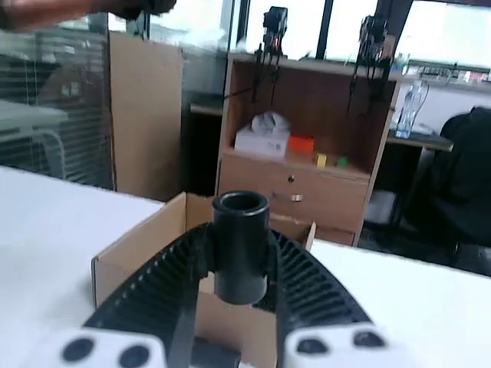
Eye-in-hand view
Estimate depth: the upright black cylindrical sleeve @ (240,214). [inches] 4.8 in
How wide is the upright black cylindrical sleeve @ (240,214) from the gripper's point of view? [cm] 2.0 cm
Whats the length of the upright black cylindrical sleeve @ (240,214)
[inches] 1.8 in
